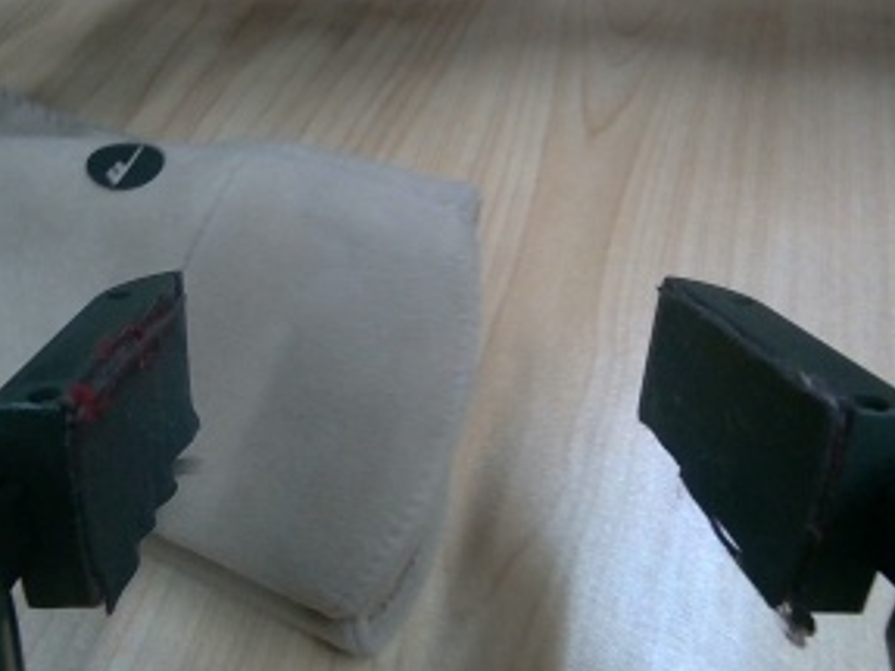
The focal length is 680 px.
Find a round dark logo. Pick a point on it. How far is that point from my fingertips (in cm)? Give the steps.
Where the fingertips would meet: at (413, 342), depth ≈ 11.4 cm
Round dark logo: at (123, 163), depth ≈ 13.2 cm
Ahead = object depth - fingertip depth = 13.2 - 11.4 = 1.8 cm
Right of the fingertips ≈ -5.5 cm
Down from the fingertips ≈ -3.3 cm
Straight-line distance = √(ahead² + right² + down²) = √(1.8² + (-5.5)² + (-3.3)²) = 6.7 cm
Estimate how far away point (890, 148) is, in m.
0.179
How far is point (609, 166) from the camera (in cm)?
17.7
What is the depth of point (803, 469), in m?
0.070
